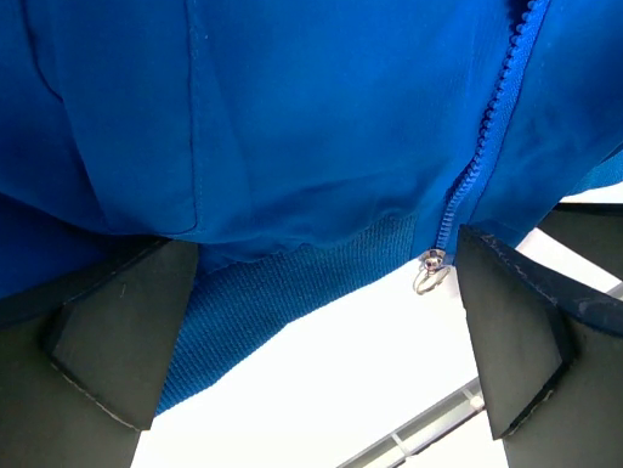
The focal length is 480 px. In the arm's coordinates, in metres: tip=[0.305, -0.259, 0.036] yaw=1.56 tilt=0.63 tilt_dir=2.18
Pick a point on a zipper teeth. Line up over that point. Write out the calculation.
Zipper teeth: pixel (471, 173)
Going straight down, the gripper lands at: (321, 233)
Gap right in the picture ~ 0.061 m
Gap up in the picture ~ 0.006 m
Picture right, in the arm's axes = (cos(yaw), sin(yaw)) = (cos(1.56), sin(1.56)) = (0.011, 1.000)
Picture up, in the arm's axes = (-sin(yaw), cos(yaw)) = (-1.000, 0.011)
Move = gap right * picture right + gap up * picture up = 0.061 * (0.011, 1.000) + 0.006 * (-1.000, 0.011) = (-0.005, 0.061) m
New position = tip + move = (0.305, -0.259) + (-0.005, 0.061) = (0.300, -0.198) m
Length of the move = sqrt((-0.005)**2 + 0.061**2) = 0.061 m
Already lined up (within 0.02 m)? 0.061 >= 0.02, so no
